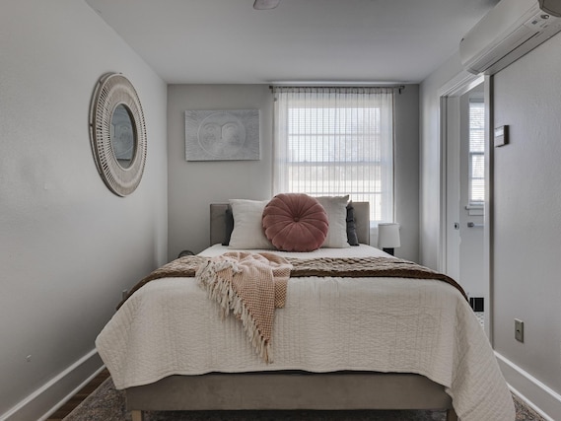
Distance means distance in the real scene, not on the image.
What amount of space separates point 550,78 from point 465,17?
899 millimetres

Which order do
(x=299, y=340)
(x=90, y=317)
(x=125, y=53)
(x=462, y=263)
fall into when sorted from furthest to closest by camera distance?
1. (x=462, y=263)
2. (x=125, y=53)
3. (x=90, y=317)
4. (x=299, y=340)

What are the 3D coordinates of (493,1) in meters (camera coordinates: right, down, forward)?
(1.29, -1.27, 2.59)

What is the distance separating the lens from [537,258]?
7.48ft

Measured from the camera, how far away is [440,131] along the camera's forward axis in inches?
152

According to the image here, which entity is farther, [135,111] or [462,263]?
[462,263]

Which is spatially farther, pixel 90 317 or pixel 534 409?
pixel 90 317

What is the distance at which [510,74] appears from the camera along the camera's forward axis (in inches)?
101

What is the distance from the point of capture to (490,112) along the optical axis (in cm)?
277

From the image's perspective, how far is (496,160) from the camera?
2.71 meters

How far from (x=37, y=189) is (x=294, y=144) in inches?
108

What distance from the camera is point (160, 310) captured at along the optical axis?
1864mm

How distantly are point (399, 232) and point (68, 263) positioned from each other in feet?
10.3

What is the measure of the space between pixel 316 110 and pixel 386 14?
1683 mm

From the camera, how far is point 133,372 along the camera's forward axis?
1816 mm

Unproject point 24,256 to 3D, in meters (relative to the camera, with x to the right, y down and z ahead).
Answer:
(-1.21, 0.22, 2.03)

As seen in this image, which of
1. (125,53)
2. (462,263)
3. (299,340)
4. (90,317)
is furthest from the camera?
(462,263)

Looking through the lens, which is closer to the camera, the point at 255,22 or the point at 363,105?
the point at 255,22

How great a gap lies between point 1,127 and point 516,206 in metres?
2.68

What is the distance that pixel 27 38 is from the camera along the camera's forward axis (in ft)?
6.77

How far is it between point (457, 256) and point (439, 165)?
0.85 m

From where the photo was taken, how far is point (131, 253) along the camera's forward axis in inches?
134

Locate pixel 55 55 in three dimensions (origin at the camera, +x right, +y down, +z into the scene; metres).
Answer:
(-1.21, -0.84, 2.32)
